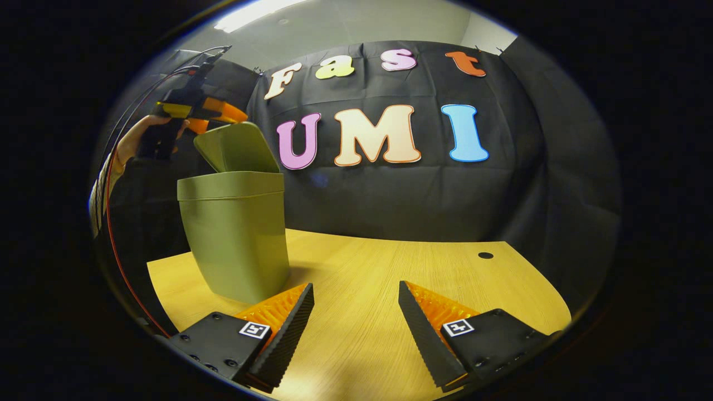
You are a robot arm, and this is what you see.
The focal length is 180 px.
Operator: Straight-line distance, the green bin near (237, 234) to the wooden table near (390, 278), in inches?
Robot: 13.9 inches
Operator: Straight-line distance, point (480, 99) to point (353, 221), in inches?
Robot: 34.6 inches
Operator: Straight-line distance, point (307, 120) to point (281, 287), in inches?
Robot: 33.6 inches
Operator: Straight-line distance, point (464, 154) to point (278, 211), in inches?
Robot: 26.5 inches
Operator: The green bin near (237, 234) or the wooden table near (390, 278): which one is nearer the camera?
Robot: the green bin
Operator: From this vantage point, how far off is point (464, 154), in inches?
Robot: 22.4 inches
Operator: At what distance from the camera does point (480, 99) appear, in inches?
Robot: 19.6 inches
